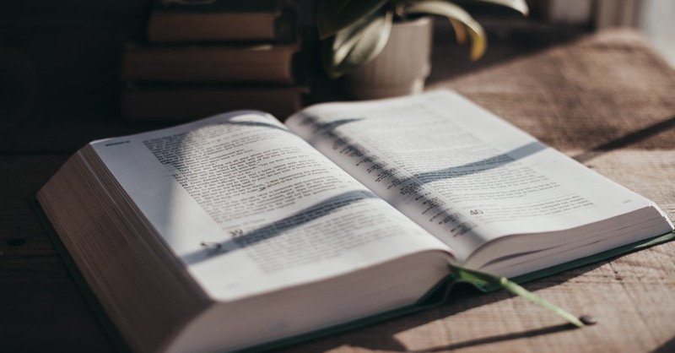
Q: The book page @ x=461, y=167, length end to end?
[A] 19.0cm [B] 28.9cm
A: [A] 19.0cm
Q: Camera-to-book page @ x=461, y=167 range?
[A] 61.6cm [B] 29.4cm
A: [A] 61.6cm
